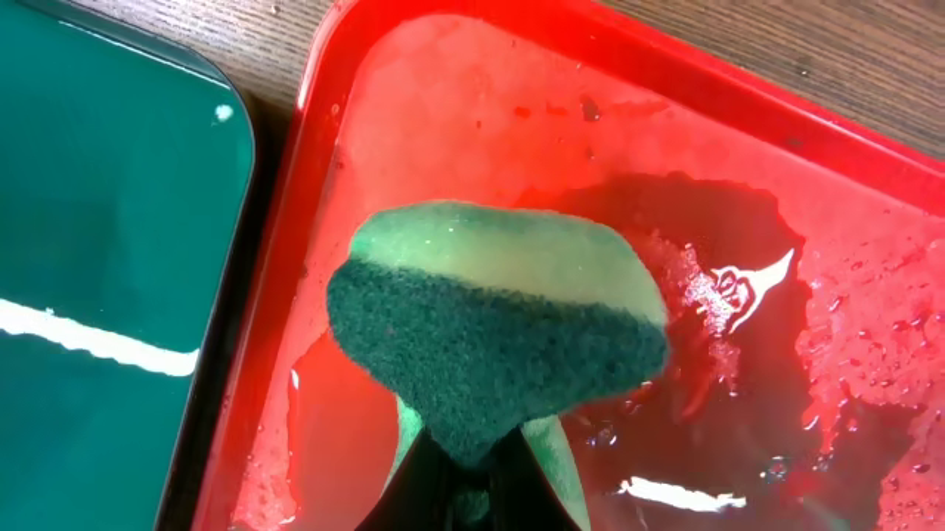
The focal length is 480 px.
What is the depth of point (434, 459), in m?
0.07
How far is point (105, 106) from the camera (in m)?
0.16
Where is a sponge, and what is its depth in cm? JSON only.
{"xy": [496, 310], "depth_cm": 7.0}
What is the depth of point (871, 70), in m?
0.19
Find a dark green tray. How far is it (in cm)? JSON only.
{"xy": [129, 148], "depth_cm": 16.3}
